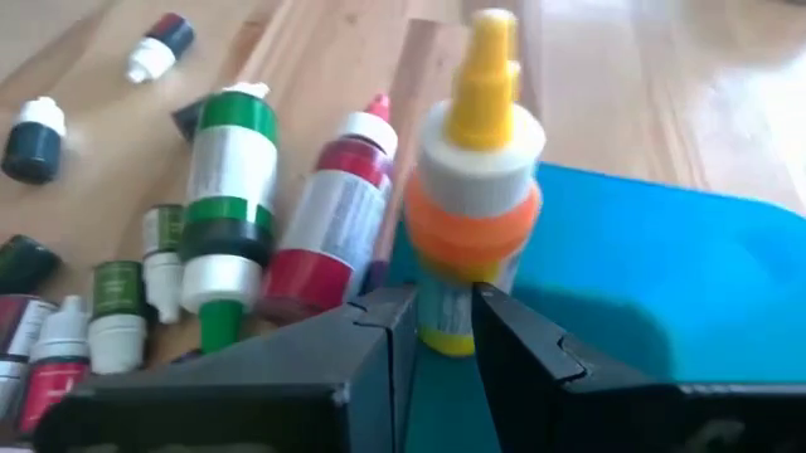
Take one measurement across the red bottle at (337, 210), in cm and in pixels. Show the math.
Physical size ≈ 3.2 cm
Endpoints: (301, 196), (378, 227)
Size in pixels = √((378 - 301)² + (227 - 196)²) = 83 px
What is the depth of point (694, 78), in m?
0.25
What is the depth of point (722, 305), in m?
0.17
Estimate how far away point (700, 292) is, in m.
0.17
